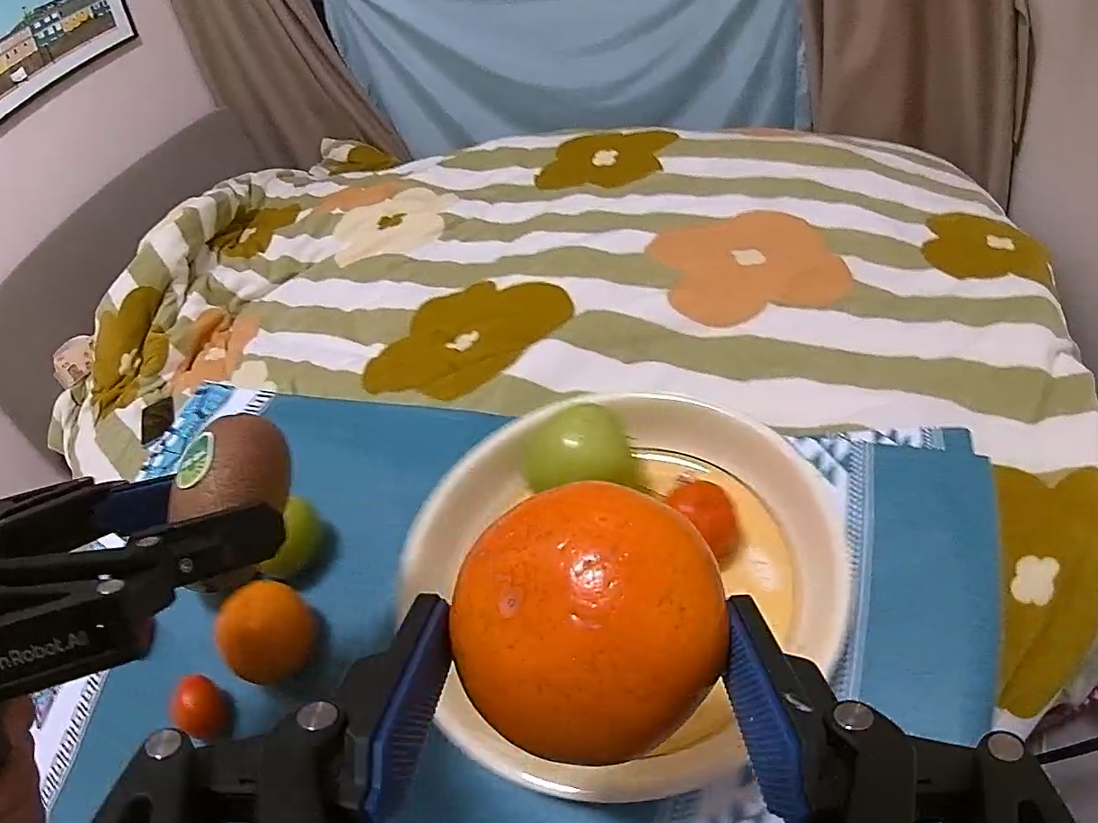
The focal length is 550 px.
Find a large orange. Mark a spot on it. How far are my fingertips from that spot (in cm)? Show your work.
Where the fingertips would meet: at (584, 622), depth ≈ 12.9 cm
Large orange: at (587, 615), depth ≈ 9.5 cm
Forward = object depth − fingertip depth = 9.5 − 12.9 = -3.4 cm
Right of the fingertips ≈ 0.0 cm
Down from the fingertips ≈ -1.1 cm
Straight-line distance = √(forward² + right² + down²) = √((-3.4)² + 0.0² + (-1.1)²) = 3.6 cm
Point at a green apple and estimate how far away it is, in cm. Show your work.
Position in the image: (577, 444)
Edge pixels: (525, 449), (629, 443)
Size in pixels = √((629 − 525)² + (449 − 443)²) = 104 px
Actual size ≈ 5.1 cm
Depth = focal length × actual size ÷ size in pixels = 550 × 5.1 ÷ 104 = 27.0 cm
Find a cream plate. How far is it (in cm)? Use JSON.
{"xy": [482, 484], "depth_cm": 28.4}
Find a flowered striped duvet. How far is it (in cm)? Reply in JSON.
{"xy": [801, 282], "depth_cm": 65.4}
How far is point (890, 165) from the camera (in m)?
0.798
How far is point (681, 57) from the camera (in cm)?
108.4
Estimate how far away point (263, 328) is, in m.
0.905
